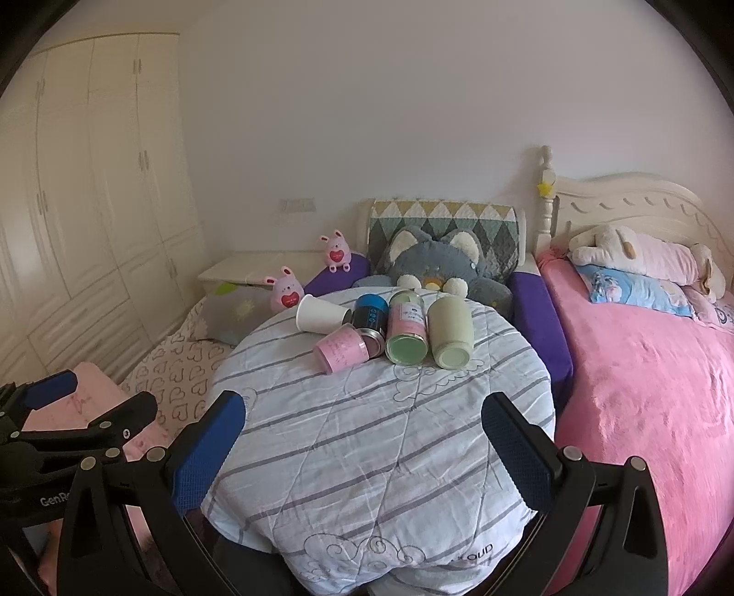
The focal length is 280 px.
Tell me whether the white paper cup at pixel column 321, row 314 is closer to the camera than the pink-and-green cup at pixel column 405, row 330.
No
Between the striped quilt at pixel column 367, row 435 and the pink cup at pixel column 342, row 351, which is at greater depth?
Seen from the camera, of the striped quilt at pixel column 367, row 435 and the pink cup at pixel column 342, row 351 the further one is the pink cup.
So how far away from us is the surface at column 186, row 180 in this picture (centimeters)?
From the viewpoint of this photo, the surface at column 186, row 180 is 163.4 centimeters away.
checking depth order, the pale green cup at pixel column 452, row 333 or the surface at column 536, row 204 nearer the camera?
Depth-wise, of the pale green cup at pixel column 452, row 333 and the surface at column 536, row 204, the nearer is the pale green cup at pixel column 452, row 333.
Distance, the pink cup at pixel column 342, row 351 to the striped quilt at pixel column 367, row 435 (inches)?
The distance of the pink cup at pixel column 342, row 351 from the striped quilt at pixel column 367, row 435 is about 5.3 inches.
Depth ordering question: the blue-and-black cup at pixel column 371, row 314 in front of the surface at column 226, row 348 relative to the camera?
Yes
